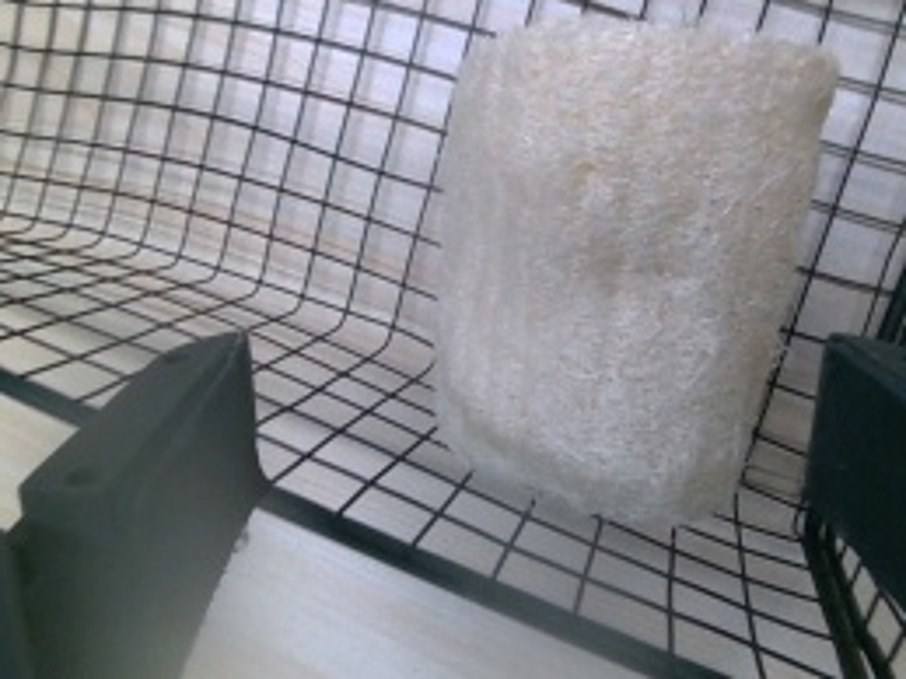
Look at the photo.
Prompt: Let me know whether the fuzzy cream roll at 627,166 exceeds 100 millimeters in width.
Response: No

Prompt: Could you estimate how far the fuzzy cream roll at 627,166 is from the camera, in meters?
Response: It's about 0.112 meters away.

